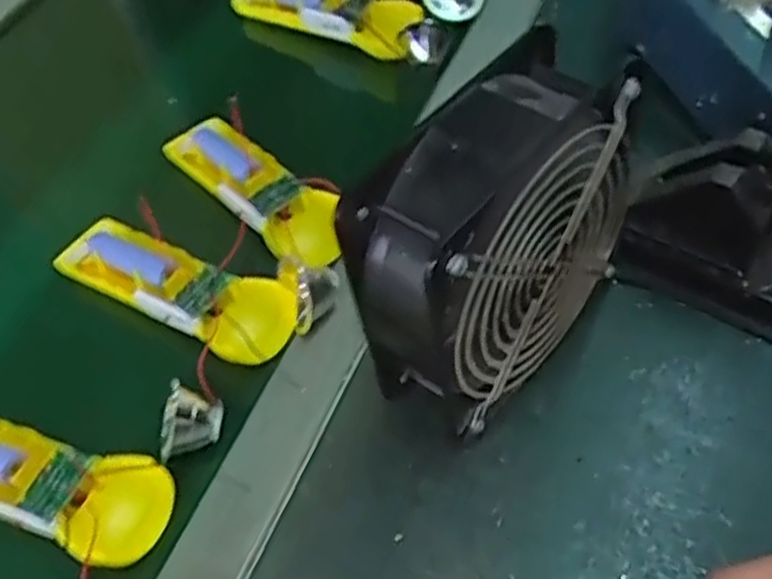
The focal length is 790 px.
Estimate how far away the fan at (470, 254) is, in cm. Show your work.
Edge pixels: (638, 69), (372, 355)
Physical span ≈ 18.1 cm
Span in pixels = √((638 − 372)² + (355 − 69)²) = 391 px
Distance = focal length × physical span / span in pixels = 790 × 18.1 / 391 = 36.6 cm
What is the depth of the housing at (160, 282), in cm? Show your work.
Edge pixels: (56, 256), (296, 327)
Physical span ≈ 14.2 cm
Span in pixels = √((296 − 56)² + (327 − 256)²) = 250 px
Distance = focal length × physical span / span in pixels = 790 × 14.2 / 250 = 44.9 cm
